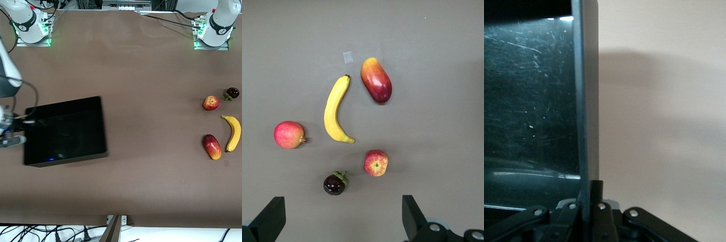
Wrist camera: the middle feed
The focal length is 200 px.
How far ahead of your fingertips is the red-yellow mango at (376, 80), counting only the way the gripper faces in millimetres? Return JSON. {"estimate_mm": 346}
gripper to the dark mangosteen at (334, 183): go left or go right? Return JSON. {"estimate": "left"}
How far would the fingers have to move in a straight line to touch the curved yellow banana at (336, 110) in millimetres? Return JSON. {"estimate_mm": 398}
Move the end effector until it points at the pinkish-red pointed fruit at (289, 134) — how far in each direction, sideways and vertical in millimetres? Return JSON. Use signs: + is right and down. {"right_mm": -167, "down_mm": -6}
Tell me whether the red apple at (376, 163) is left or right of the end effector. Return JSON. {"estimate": "right"}
